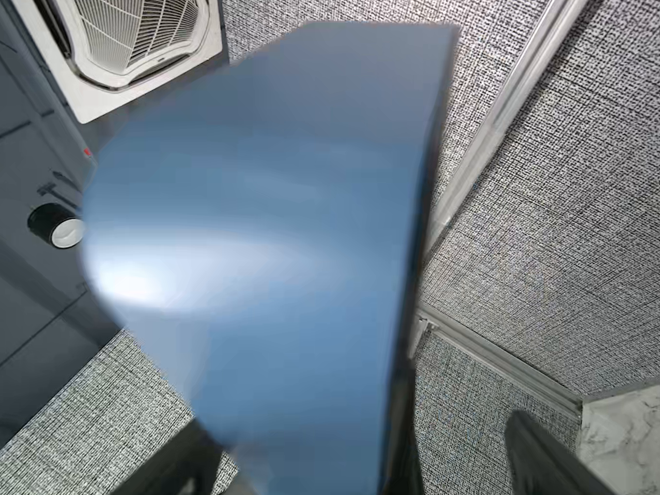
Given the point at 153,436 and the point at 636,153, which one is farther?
the point at 153,436

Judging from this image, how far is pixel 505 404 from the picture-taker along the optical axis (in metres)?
0.726

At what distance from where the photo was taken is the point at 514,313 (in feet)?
2.126

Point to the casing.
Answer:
[274, 267]

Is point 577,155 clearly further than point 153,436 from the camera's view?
No

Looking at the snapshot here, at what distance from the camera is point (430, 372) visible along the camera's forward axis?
0.780 m

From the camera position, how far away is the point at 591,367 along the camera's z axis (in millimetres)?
616

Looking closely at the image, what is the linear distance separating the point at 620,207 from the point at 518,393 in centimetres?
51.3

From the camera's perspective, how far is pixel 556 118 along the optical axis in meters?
0.384

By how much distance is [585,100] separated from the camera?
353 millimetres

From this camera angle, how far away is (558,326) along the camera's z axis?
1.969 ft

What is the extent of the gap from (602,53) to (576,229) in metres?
0.236

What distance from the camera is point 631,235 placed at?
41.4 centimetres

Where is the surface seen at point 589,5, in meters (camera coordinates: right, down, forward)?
(0.266, -0.231, 0.303)

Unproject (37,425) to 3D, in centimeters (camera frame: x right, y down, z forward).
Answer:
(-58.0, 33.4, 72.0)

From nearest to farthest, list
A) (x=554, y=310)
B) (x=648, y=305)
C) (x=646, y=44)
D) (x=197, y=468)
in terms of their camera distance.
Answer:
(x=197, y=468)
(x=646, y=44)
(x=648, y=305)
(x=554, y=310)

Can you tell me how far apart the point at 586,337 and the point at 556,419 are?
22.8cm

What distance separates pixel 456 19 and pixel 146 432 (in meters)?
0.868
